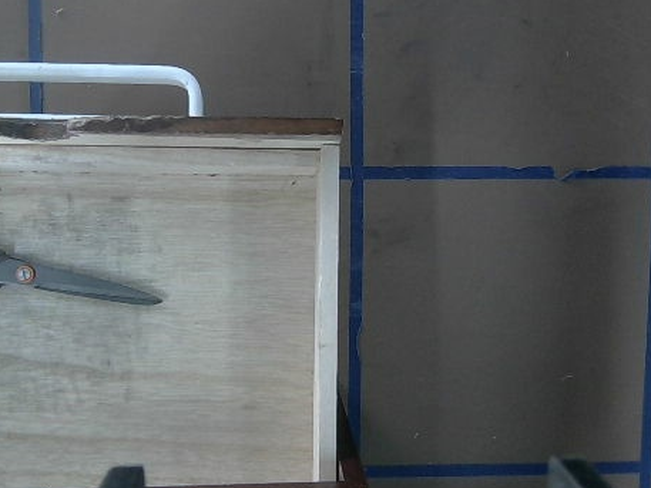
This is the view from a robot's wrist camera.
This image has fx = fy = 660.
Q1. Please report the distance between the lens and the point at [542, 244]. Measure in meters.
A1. Its depth is about 0.522 meters.

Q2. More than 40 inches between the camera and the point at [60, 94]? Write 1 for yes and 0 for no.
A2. 0

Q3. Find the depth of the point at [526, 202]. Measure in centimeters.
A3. Looks like 51.8 centimeters.

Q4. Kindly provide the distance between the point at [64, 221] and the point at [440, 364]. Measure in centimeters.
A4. Roughly 30.2 centimeters.

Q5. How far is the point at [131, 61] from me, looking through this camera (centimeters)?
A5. 48.8 centimeters from the camera.

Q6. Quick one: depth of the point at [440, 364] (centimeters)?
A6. 52.5 centimeters or so.

